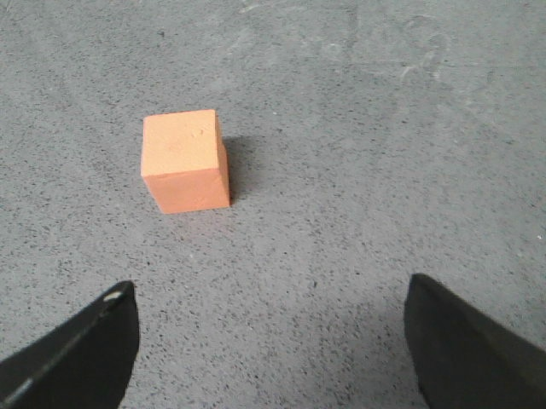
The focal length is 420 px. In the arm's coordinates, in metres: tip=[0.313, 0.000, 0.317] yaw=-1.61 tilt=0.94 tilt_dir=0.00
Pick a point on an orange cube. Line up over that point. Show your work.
Orange cube: pixel (184, 158)
Spot straight below the gripper: (297, 408)
Offset right in the image ≈ -0.080 m
Offset up in the image ≈ 0.167 m
Image right, in the arm's axes = (cos(yaw), sin(yaw)) = (cos(-1.61), sin(-1.61)) = (-0.039, -0.999)
Image up, in the arm's axes = (-sin(yaw), cos(yaw)) = (0.999, -0.039)
Move = offset right * image right + offset up * image up = -0.080 * (-0.039, -0.999) + 0.167 * (0.999, -0.039) = (0.170, 0.073) m
Target = tip + move = (0.313, 0.000) + (0.170, 0.073) = (0.483, 0.073) m
Length of the move = sqrt(0.170^2 + 0.073^2) = 0.185 m
Already lined up (within 0.02 m)? 0.185 >= 0.02, so no
